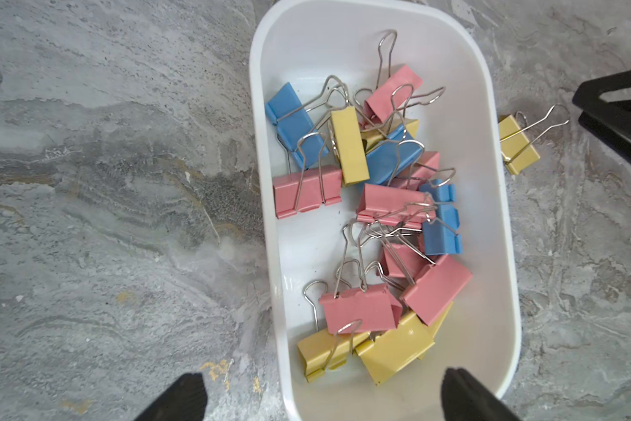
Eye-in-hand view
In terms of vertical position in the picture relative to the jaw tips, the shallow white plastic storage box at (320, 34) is further up.
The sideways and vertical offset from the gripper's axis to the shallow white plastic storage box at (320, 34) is 0.2 cm left and 10.4 cm up.
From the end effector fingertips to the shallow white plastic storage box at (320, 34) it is 17.7 cm.
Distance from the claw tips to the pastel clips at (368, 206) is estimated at 11.6 cm.
